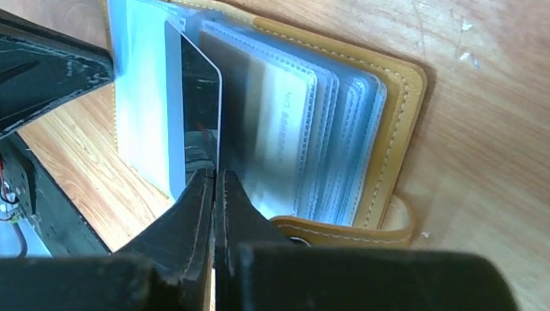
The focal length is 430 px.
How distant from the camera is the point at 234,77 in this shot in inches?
5.61

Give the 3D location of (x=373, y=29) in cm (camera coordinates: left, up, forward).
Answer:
(-2.7, 3.5, 12.1)

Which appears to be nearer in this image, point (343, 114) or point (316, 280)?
point (316, 280)

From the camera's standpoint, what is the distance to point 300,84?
125mm

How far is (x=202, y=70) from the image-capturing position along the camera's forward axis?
0.491ft

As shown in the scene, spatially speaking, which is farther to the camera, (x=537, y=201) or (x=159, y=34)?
(x=159, y=34)

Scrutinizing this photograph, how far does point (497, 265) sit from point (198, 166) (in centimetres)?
10.6

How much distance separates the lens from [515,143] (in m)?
0.11

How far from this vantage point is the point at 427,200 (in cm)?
13.1

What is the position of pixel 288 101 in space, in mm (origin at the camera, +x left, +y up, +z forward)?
(-4, 16, 130)

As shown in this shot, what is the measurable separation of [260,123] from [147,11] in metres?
0.07

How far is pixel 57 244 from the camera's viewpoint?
0.41 meters

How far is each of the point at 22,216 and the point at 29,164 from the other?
10.9 cm

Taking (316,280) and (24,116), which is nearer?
(316,280)

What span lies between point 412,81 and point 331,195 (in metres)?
0.04

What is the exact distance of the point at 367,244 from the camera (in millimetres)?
134

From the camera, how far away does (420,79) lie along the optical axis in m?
0.12
